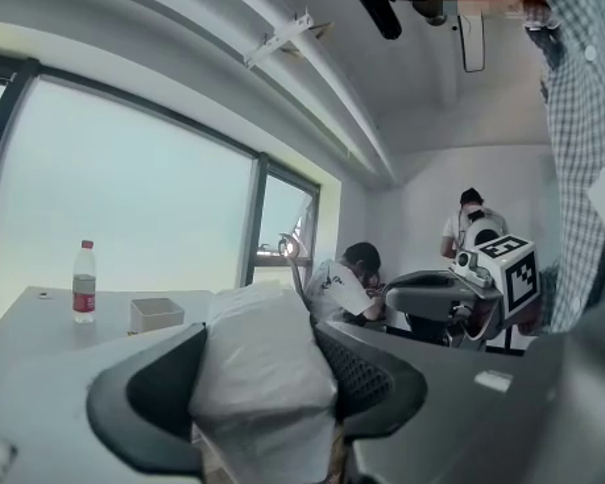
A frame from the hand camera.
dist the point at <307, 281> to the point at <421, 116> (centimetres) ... 266.2
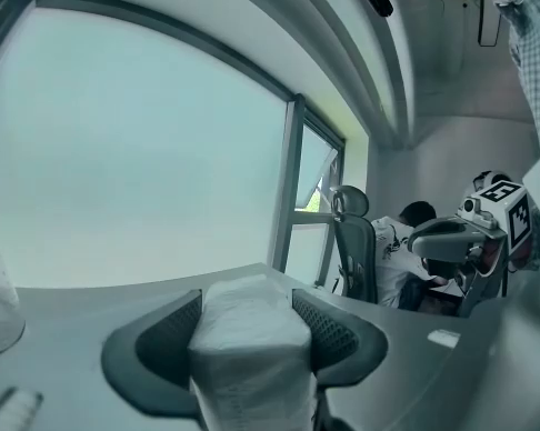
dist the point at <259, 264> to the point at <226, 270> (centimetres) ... 14.1
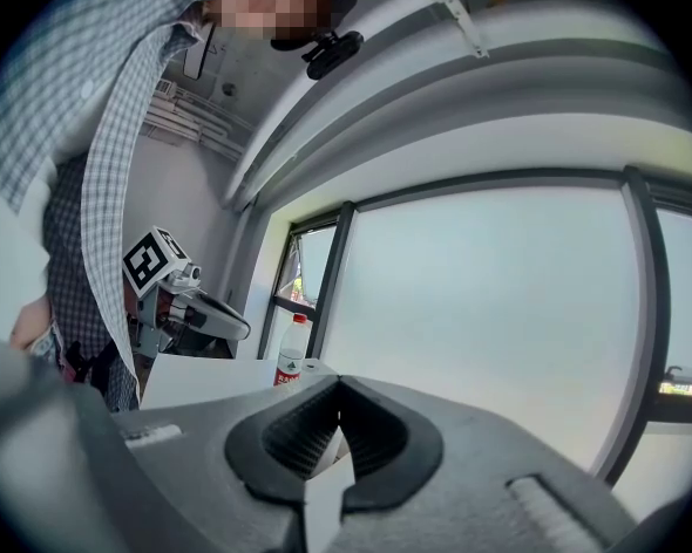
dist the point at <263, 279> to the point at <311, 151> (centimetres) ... 125.6
